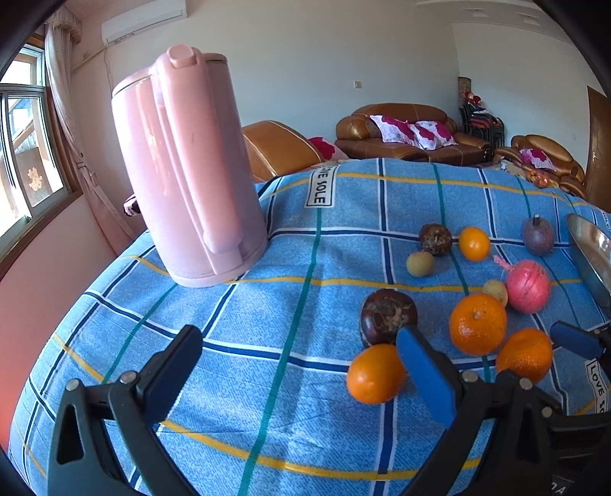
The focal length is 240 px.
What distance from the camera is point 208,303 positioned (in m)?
0.215

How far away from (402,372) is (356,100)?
288.2 centimetres

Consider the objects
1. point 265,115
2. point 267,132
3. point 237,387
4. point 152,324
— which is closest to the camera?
point 237,387

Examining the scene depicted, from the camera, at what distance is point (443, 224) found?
0.243 metres

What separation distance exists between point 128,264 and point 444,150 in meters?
2.719

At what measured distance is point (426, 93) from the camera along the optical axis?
238.5cm

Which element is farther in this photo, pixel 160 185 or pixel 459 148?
pixel 459 148

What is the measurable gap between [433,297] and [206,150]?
0.209 meters

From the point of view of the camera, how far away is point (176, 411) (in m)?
0.127

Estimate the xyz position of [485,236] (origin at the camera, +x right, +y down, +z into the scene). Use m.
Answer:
(0.198, -0.026, 0.188)

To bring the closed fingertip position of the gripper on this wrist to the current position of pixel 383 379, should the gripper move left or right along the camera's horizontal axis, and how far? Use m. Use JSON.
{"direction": "right", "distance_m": 0.047}

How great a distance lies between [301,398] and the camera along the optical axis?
0.133 metres

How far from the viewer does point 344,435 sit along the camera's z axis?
10.7 cm

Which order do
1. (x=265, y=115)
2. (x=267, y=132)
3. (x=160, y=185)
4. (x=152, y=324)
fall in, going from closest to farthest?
1. (x=160, y=185)
2. (x=152, y=324)
3. (x=267, y=132)
4. (x=265, y=115)

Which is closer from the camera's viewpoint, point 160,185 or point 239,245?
point 160,185

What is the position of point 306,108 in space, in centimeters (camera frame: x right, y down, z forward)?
(8.0, -158.2, 204.8)

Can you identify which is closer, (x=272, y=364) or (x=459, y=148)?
(x=272, y=364)

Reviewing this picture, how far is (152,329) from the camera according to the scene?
190 mm

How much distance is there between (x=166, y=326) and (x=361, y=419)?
0.189 metres

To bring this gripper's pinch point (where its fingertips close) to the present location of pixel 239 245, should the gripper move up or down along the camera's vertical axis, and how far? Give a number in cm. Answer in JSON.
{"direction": "up", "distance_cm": 5.0}

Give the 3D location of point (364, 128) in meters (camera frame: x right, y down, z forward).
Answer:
(0.668, -1.342, 2.035)

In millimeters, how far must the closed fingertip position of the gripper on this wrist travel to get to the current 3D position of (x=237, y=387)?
70

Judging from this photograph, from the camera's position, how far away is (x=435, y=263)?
214 mm

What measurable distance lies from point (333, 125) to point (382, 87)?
0.928m

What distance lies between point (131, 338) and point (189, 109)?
0.676ft

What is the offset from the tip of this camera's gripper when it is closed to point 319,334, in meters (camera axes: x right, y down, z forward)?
(0.016, 0.022, 0.043)

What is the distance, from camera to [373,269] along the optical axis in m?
0.220
